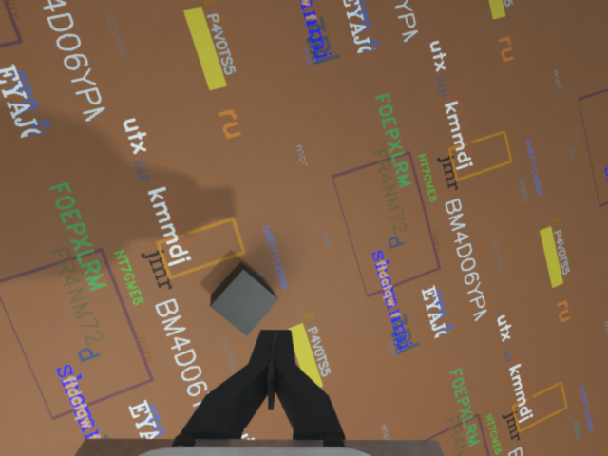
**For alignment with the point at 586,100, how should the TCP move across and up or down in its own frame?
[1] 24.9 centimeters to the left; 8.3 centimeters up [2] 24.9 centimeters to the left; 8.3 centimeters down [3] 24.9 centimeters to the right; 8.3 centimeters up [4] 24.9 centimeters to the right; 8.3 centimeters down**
3

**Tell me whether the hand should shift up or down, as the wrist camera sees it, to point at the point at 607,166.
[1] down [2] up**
2

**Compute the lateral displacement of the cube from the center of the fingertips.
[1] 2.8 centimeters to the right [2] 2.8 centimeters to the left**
2

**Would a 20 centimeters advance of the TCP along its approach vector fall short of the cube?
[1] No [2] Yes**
1

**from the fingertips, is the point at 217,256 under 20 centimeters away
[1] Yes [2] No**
1

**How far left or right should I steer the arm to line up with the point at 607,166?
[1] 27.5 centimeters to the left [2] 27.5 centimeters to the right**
2

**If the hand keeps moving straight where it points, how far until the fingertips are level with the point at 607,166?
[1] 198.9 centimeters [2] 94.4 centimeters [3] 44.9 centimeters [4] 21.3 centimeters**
4

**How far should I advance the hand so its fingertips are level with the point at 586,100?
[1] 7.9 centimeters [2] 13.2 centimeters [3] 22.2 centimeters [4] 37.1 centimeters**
3

